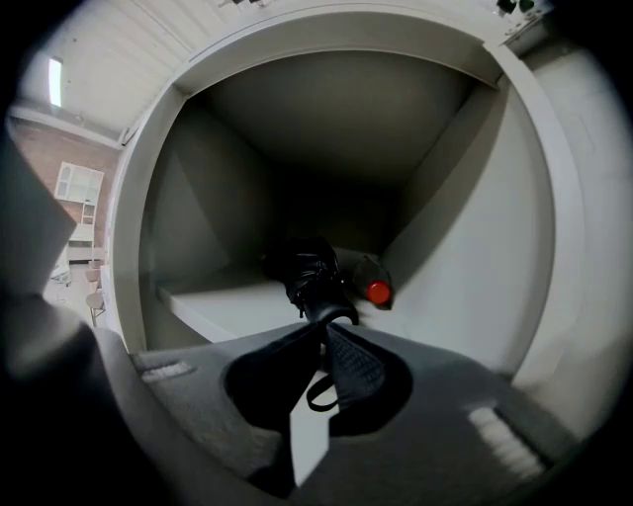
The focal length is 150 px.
open grey locker pixel	[449, 247]
farther from camera (the spot at [298, 124] vs the spot at [305, 155])	The spot at [305, 155]
the spot at [433, 221] / the black folded umbrella at [310, 277] distance	0.148 m
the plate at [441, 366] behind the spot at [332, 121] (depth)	Not in this picture
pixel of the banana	No banana visible
